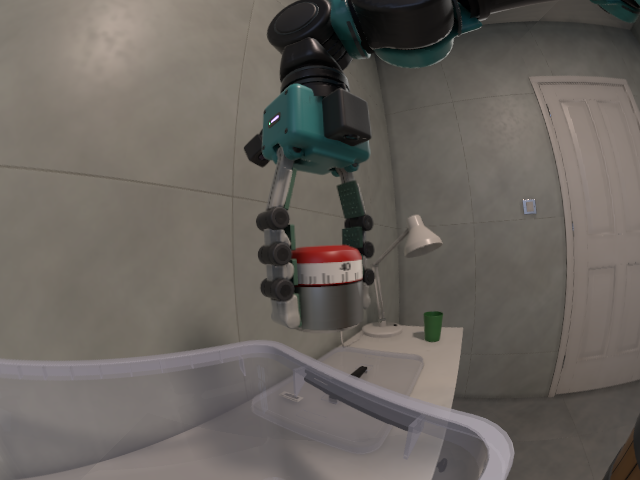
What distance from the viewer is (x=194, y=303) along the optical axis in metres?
0.422

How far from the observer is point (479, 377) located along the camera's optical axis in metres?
1.218

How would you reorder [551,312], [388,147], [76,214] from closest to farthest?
[76,214]
[551,312]
[388,147]

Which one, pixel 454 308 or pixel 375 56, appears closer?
pixel 454 308

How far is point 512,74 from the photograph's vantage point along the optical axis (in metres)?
1.085

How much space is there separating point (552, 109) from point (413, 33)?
1.716 m

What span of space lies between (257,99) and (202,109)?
186mm

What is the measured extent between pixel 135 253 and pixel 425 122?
1.681 m

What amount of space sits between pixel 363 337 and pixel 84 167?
3.220 feet

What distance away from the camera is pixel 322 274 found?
0.171m

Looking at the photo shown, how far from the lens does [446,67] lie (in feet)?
4.382

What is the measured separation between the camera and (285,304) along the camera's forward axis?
16.6 cm

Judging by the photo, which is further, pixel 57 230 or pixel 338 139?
pixel 57 230

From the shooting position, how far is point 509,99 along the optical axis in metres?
1.125

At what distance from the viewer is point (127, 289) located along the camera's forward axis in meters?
0.316

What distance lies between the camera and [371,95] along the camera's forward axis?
1.394m

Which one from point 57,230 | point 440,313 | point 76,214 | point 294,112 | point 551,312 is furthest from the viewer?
point 551,312

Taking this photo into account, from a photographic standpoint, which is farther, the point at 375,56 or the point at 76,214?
the point at 375,56

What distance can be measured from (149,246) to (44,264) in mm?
184

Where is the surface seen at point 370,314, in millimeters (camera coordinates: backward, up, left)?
(-1123, -342, -232)

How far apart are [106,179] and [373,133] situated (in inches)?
51.90

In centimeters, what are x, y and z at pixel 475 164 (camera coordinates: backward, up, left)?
(-128.7, 45.1, -93.0)

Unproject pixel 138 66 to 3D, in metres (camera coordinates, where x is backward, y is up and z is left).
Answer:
(-0.308, 0.319, 0.334)
